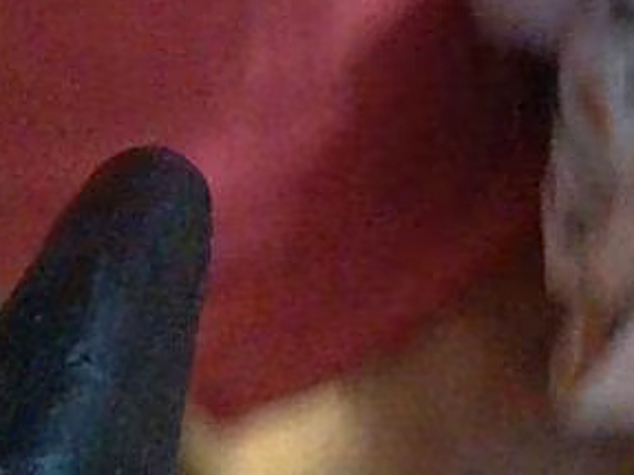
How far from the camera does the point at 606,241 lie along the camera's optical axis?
38.5 cm

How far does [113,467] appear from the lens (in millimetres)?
66

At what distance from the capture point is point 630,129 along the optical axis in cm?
34.9

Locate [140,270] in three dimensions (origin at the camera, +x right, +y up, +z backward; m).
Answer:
(-0.015, -0.003, -0.077)

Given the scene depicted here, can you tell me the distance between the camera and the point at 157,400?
3.02 inches

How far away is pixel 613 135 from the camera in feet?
1.175

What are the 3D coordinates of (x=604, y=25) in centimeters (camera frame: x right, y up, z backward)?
(11.1, 8.2, -33.3)

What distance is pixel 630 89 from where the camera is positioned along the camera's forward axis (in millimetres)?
341

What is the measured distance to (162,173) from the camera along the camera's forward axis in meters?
0.092

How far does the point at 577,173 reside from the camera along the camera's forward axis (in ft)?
1.307

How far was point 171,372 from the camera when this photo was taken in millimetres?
81
